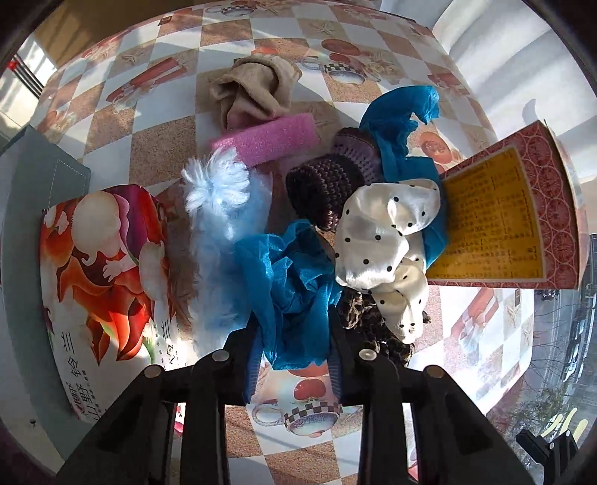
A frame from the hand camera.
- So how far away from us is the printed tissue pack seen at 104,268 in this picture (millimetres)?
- 87 millimetres.
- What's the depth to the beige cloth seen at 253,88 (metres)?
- I'd say 0.123 metres.
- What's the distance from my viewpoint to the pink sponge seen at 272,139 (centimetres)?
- Depth: 13.3 centimetres.
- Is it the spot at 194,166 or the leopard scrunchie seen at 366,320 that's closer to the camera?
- That's the spot at 194,166.
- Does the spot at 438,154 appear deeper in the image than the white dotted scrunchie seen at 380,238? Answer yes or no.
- Yes
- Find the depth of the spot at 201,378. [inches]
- 2.5 inches.
